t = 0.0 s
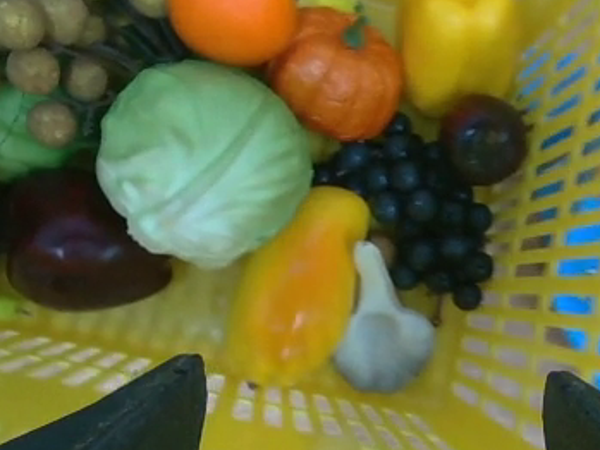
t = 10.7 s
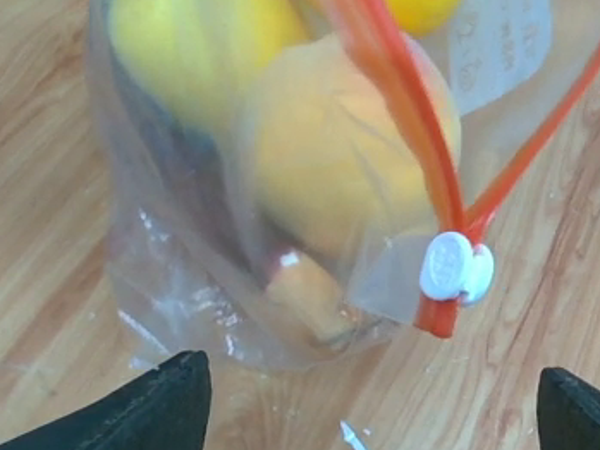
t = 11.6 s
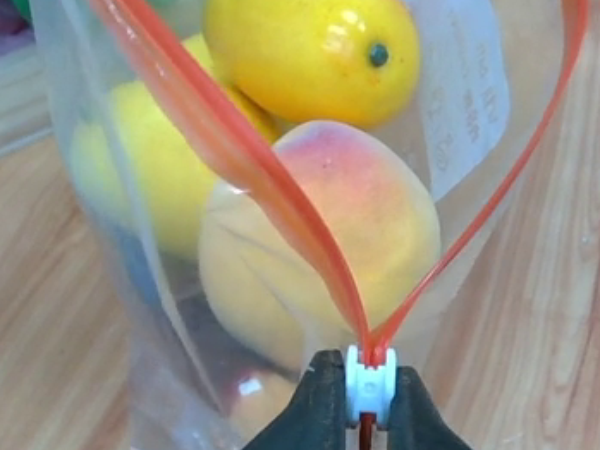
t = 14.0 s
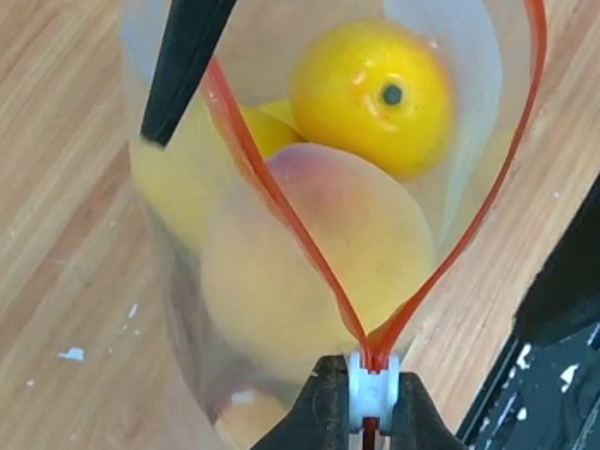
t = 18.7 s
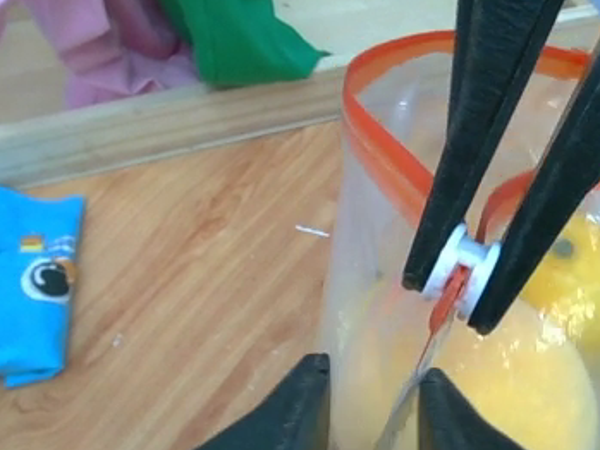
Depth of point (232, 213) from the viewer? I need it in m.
0.522

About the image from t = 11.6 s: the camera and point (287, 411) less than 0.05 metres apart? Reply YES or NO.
NO

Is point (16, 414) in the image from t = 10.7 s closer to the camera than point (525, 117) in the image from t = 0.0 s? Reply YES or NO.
YES

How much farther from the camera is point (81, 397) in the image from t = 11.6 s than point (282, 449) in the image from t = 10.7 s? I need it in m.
0.049

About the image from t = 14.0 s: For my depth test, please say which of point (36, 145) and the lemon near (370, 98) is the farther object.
point (36, 145)

